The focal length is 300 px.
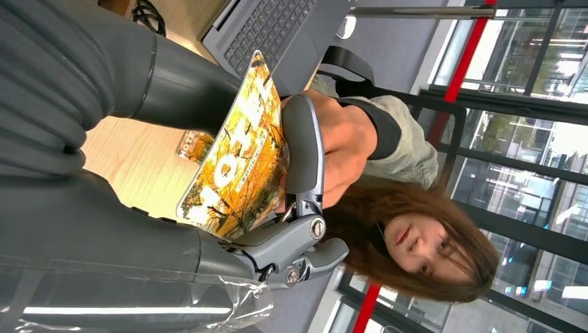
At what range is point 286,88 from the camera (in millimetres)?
616

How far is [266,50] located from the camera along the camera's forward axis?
1.755ft
